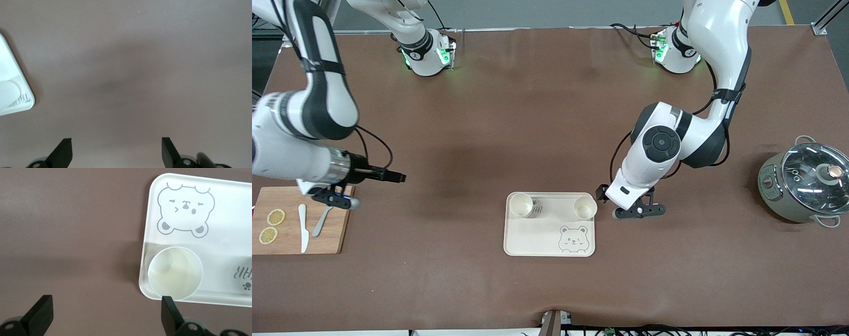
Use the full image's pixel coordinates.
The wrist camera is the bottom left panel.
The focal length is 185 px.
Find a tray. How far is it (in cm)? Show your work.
Position in the image: (231, 210)
Endpoints: (203, 302), (213, 178)
Size in pixels = sqrt((213 - 203)^2 + (302 - 178)^2) = 124 px
True size: about 22.1 cm
Depth = focal length * true size / size in pixels = 185 * 22.1 / 124 = 33.0 cm
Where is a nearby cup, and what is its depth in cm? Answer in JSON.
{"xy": [174, 273], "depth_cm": 32.6}
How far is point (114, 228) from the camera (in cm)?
32.6
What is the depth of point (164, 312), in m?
0.139
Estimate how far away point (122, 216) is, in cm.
32.4
